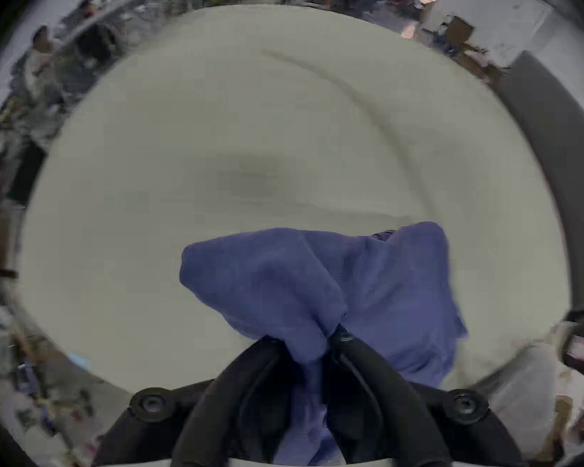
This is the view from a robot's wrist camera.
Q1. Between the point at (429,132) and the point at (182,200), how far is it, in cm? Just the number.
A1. 46.4

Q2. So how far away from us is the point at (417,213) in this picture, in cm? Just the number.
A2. 25.2

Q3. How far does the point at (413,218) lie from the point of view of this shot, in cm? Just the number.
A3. 24.9

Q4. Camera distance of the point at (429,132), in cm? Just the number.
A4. 31.8

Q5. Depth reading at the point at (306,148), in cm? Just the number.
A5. 26.7

